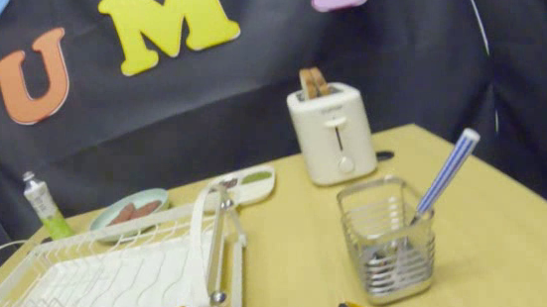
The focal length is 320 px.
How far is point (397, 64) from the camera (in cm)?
74.0
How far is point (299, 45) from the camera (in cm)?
73.0
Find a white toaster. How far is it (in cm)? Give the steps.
Pixel: (329, 118)
Endpoints: (299, 142), (367, 123)
Apparent size = √((367 − 299)² + (142 − 123)²) = 71 px
Real size ≈ 11.6 cm
Distance from the camera = focal length × real size ÷ apparent size = 320 × 11.6 ÷ 71 = 52.3 cm
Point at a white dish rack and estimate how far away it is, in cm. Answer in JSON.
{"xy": [90, 286], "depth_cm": 42.3}
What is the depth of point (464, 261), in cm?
27.2
